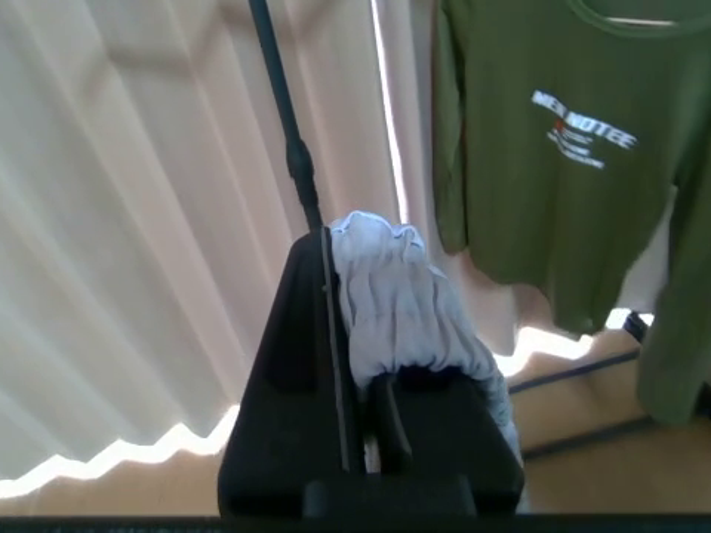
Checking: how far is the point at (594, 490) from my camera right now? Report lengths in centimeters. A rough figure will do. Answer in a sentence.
The z-distance from the camera to the point at (594, 490) is 108 cm.
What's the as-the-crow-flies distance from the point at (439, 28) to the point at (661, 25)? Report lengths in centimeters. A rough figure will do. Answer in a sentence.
The Euclidean distance from the point at (439, 28) to the point at (661, 25) measures 30 cm.
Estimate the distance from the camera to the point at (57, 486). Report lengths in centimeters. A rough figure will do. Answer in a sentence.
From the lens, the point at (57, 486) is about 126 cm away.
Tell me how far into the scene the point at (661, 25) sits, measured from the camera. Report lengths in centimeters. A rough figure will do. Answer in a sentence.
The distance between the lens and the point at (661, 25) is 57 cm.
